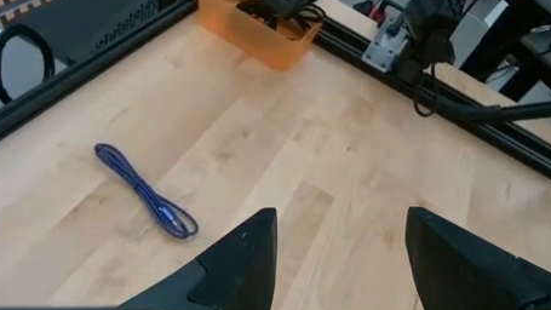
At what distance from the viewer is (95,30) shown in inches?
68.26

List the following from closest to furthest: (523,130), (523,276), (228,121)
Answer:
(523,276) → (228,121) → (523,130)

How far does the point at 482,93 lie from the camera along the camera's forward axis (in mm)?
758

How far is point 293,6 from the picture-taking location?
519 millimetres

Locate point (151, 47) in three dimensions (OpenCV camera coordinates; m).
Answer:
(-0.178, -0.156, 0.586)

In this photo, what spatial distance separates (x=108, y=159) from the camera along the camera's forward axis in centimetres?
44.8

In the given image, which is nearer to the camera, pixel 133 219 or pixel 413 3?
pixel 133 219

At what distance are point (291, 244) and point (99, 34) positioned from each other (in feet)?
2.583

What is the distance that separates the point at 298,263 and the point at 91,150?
10.50 inches

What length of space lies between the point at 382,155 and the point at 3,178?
0.466 metres

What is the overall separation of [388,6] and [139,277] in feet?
5.323

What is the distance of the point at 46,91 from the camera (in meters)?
0.473

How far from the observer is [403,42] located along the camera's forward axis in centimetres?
74.5

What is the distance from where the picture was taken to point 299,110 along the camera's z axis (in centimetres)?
59.2

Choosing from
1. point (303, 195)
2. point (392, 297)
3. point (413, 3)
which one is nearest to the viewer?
point (392, 297)

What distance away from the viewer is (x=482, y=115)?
25.57 inches

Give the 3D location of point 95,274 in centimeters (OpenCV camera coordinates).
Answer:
(-17.0, 11.3, 38.2)

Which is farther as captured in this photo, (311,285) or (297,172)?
(297,172)

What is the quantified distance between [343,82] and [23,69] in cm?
133.5

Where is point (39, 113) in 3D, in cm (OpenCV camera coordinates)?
(-27.0, -4.8, 46.9)

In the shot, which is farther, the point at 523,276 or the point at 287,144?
the point at 287,144

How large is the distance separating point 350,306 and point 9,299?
12.73 inches

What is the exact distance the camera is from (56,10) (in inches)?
68.89
